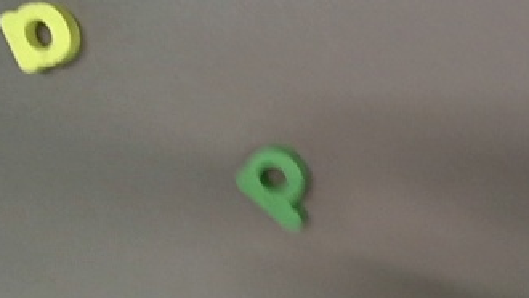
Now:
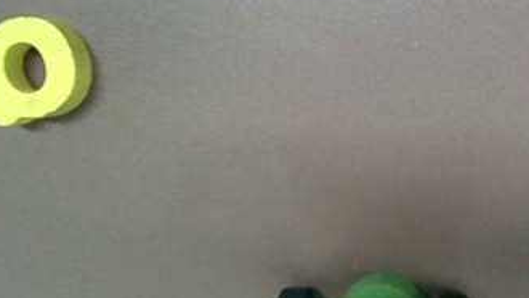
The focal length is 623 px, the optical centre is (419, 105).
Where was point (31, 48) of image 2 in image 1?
[40, 22]
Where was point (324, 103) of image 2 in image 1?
[226, 44]
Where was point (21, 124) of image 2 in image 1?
[40, 71]
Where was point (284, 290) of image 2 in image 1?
[214, 161]
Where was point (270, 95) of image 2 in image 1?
[192, 42]
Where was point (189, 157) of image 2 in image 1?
[147, 84]
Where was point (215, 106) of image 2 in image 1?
[159, 51]
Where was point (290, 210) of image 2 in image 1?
[213, 112]
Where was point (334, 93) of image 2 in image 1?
[231, 38]
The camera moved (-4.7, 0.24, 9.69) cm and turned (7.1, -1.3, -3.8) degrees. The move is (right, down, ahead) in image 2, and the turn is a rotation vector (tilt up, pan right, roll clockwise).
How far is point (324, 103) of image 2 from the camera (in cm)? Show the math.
Same point in image 1: (226, 44)
Lens distortion: small
Without the rotation = (226, 44) rotated by (-7.1, 1.3, 3.8) degrees = (244, 109)
Shift in x = 244 - 324 = -80 px
Pixels from centre = 244 - 419 = -175 px
Depth = (focal length * move right - pixels from centre * move ahead) / shift = (623 * (-4.7) - (-175) * 9.69) / (-80) = (-2928.1 - (-1695.75)) / (-80) = -1232.35 / (-80) = 15.4 cm
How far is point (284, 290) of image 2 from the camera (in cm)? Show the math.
Same point in image 1: (214, 161)
Lens distortion: small
Without the rotation = (214, 161) rotated by (-7.1, 1.3, 3.8) degrees = (220, 226)
Shift in x = 220 - 284 = -64 px
Pixels from centre = 220 - 419 = -199 px
Depth = (focal length * move right - pixels from centre * move ahead) / shift = (623 * (-4.7) - (-199) * 9.69) / (-64) = (-2928.1 - (-1928.31)) / (-64) = -999.79 / (-64) = 15.6 cm
